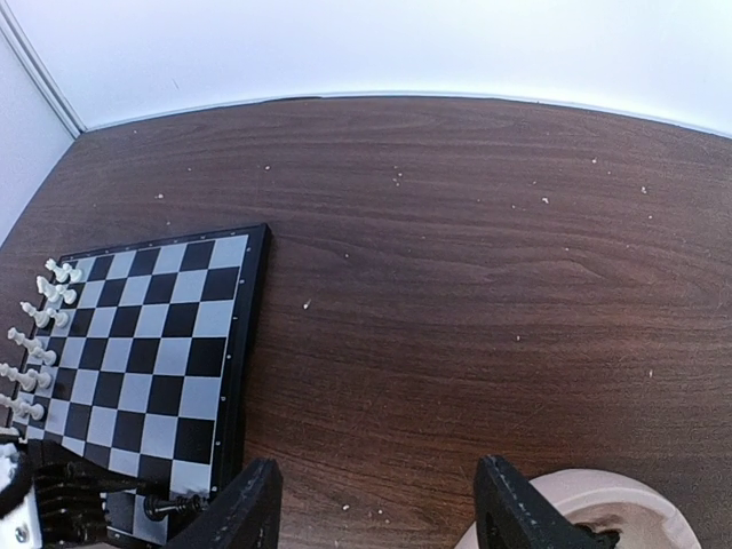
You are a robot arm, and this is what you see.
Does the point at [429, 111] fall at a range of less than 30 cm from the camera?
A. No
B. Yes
A
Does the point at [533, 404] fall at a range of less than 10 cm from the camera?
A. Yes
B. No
B
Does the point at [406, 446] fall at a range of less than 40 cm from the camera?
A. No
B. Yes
B
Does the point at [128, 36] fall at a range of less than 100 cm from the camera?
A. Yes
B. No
A
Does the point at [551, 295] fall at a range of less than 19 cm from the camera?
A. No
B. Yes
A
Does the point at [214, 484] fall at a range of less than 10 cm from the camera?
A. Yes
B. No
B
